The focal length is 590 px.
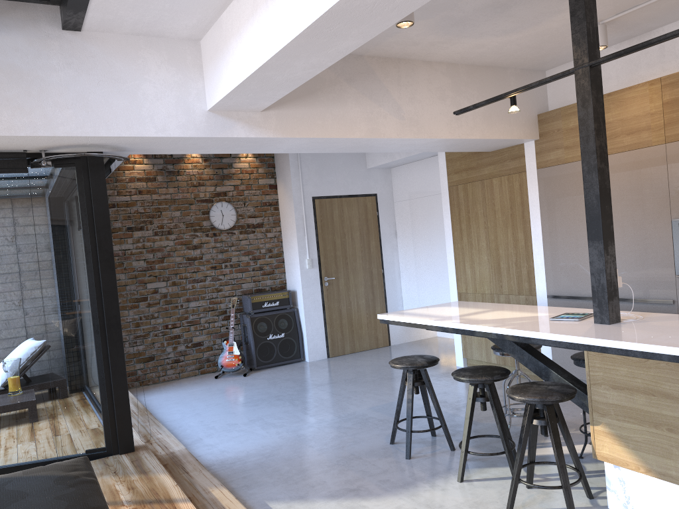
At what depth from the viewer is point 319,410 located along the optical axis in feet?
17.5

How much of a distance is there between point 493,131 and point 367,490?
310 cm

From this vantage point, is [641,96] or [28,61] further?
[641,96]

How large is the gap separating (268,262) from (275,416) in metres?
2.95

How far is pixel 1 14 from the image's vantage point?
324cm

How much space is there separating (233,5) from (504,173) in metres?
3.32

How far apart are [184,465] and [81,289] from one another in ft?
4.51

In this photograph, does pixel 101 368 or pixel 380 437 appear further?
pixel 380 437

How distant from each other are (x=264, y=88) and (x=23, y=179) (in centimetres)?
177

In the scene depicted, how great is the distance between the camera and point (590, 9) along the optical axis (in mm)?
3182

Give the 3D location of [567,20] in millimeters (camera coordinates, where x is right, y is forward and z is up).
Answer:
(1561, 4030, 1669)

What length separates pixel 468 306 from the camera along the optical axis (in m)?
4.57

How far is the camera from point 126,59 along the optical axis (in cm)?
356

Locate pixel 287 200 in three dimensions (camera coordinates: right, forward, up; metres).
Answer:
(-0.68, 7.68, 0.82)

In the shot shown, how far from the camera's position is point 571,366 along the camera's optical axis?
521cm

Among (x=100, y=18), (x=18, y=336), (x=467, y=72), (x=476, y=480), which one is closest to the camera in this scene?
(x=100, y=18)

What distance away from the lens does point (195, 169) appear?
24.2 feet

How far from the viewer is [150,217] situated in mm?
7104

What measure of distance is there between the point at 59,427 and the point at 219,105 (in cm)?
231

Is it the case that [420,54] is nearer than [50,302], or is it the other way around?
[50,302]

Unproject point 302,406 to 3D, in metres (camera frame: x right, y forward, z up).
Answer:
(-0.35, 5.51, -1.34)

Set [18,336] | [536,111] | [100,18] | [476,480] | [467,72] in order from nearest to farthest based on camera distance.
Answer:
[100,18] → [476,480] → [18,336] → [467,72] → [536,111]

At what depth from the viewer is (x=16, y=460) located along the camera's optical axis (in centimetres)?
389
